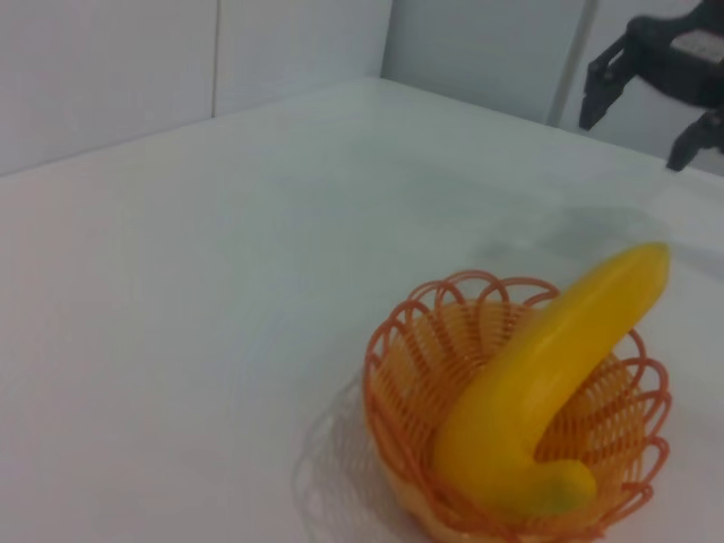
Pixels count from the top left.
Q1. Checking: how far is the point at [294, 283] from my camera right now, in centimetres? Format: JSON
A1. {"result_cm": 42.9}

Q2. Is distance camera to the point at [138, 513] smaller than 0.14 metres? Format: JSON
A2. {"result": false}

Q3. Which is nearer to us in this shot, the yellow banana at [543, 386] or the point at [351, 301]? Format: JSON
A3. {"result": "yellow banana at [543, 386]"}

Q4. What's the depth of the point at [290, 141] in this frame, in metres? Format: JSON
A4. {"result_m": 0.660}

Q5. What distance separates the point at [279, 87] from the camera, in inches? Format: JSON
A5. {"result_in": 29.9}

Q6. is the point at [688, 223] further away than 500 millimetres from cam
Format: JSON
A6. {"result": true}

